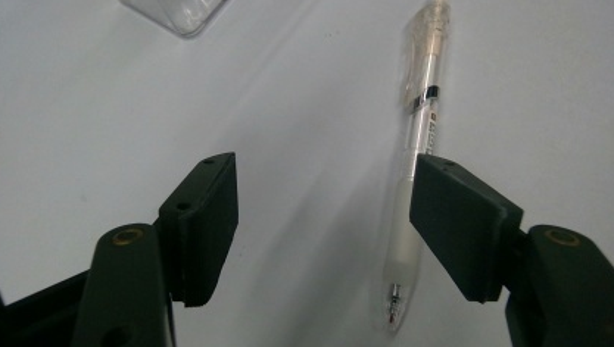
Is the spot at (379,58) nearer the camera than the spot at (482,316), or is it the reverse? Return JSON.
=> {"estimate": "spot at (482,316)"}
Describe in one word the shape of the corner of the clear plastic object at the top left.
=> Rounded
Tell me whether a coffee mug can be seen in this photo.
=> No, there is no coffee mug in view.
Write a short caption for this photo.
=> A pen with a clear and white body lies on a pale surface by the dark jaws of a gripper.
Tell me the distance between the camera and the pen seen at (427,108). (Unit: meters) Return JSON.
=> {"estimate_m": 0.144}
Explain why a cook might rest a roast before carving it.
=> Resting lets the meat hold on to more of its juices when it is cut.
